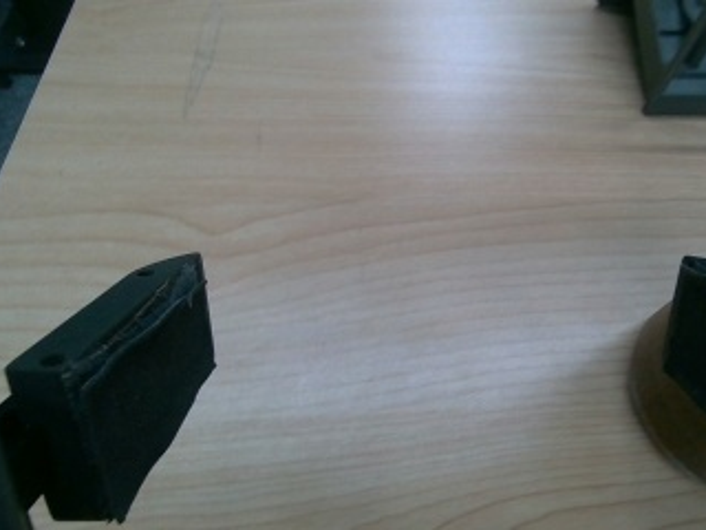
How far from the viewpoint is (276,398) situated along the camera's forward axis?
0.529ft

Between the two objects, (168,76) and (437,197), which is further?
(168,76)

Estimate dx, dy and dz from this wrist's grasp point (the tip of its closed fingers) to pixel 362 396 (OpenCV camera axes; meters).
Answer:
(-0.015, 0.042, 0.050)

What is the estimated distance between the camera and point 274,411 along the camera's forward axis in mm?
159

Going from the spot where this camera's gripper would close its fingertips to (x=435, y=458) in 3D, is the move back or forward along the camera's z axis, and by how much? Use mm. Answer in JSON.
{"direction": "forward", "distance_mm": 40}

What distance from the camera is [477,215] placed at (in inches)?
7.71

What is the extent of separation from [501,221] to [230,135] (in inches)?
4.95

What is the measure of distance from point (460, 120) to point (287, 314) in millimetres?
123

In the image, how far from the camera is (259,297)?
0.18 metres

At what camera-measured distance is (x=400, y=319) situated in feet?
0.57

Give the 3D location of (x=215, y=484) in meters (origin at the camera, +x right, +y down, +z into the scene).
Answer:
(-0.042, 0.067, 0.149)

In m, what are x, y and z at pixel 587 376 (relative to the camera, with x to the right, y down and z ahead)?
(0.082, 0.039, 0.161)

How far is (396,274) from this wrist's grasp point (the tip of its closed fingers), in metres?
0.07

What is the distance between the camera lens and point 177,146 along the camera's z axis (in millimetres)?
217

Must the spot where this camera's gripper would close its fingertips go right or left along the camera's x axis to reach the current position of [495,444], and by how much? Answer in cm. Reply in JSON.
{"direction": "right", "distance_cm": 2.8}

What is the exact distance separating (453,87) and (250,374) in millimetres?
167

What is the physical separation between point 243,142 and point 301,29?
84 millimetres

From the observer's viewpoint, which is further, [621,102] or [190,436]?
[621,102]

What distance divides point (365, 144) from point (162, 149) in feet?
0.29

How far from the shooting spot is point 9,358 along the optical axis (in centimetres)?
17.0

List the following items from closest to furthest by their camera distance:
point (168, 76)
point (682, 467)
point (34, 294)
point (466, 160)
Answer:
1. point (682, 467)
2. point (34, 294)
3. point (466, 160)
4. point (168, 76)

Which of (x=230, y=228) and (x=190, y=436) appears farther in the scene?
(x=230, y=228)

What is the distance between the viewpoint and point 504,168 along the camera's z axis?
0.21 m

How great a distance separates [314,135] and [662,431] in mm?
177

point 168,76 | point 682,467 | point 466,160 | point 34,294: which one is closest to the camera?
point 682,467

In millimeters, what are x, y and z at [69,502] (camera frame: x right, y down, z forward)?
(-37, 31, 65)

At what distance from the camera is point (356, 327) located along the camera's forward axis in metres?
0.17
